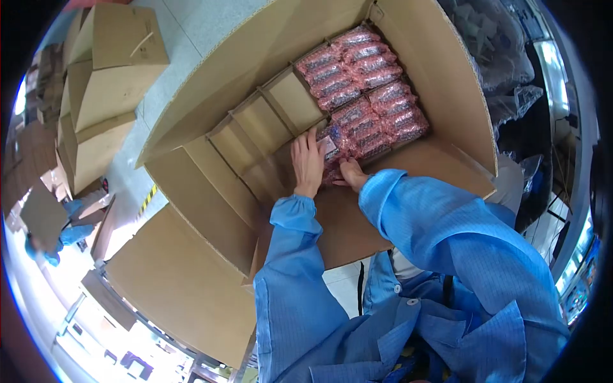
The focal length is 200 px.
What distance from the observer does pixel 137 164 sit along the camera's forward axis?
31.7cm

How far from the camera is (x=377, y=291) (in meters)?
0.425

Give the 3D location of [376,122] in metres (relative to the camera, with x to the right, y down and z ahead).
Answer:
(0.188, -0.178, 0.472)

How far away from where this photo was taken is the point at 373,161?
534 mm

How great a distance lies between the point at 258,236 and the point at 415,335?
0.506m

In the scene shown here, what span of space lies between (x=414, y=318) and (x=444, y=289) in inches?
8.61

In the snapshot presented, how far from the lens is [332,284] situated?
1.218 meters

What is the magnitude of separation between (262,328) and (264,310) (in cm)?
2.9

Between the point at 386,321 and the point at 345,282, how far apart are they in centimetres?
100.9

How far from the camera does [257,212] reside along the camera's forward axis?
62.2 centimetres

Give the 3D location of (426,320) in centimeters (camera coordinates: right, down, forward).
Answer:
(15.0, 16.2, 16.8)

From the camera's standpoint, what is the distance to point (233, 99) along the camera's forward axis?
47.0cm

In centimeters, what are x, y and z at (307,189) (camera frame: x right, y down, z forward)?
(0.7, 0.0, 43.4)

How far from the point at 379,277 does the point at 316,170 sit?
12.39 inches

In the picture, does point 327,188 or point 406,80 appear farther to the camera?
point 327,188

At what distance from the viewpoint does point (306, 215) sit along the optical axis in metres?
0.405

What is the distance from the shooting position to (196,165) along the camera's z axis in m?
0.500

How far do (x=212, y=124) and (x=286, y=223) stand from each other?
1.293 ft

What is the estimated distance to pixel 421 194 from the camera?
270 millimetres
